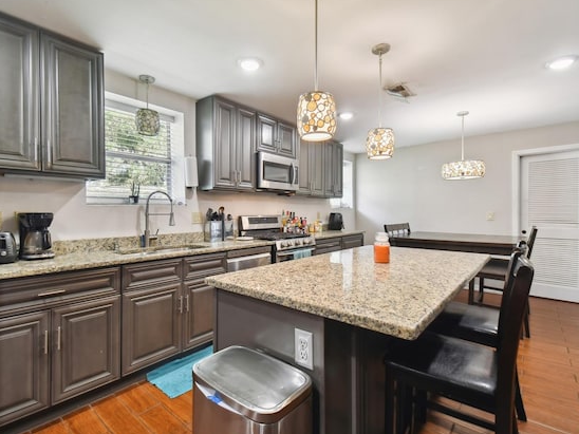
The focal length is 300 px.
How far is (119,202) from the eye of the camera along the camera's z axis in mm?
2584

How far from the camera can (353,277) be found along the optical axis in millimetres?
1380

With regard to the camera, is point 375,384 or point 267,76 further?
point 267,76

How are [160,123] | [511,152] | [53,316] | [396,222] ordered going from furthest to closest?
1. [396,222]
2. [511,152]
3. [160,123]
4. [53,316]

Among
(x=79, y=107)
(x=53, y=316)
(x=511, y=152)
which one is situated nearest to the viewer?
(x=53, y=316)

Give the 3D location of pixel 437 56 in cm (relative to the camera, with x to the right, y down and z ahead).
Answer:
(112, -121, 228)

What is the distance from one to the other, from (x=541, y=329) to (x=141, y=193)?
414cm

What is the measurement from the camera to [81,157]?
2.04m

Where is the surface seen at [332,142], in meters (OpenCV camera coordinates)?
(0.68, -1.19, 4.75)

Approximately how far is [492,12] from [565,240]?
364 centimetres

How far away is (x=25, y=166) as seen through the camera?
71.3 inches

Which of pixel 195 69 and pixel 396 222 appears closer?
pixel 195 69

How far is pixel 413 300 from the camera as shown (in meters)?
1.01

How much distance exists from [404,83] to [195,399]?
2.88 m

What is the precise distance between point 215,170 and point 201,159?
0.22 metres

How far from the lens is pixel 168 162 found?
9.81 feet

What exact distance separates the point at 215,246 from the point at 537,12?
2742 millimetres

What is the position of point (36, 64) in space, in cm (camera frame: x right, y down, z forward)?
(-160, -96, 185)

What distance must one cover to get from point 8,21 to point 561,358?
4545mm

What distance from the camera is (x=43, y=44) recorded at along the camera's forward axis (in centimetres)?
188

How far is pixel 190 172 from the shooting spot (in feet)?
9.55

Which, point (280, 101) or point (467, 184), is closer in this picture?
point (280, 101)

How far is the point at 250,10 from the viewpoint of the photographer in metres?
1.74
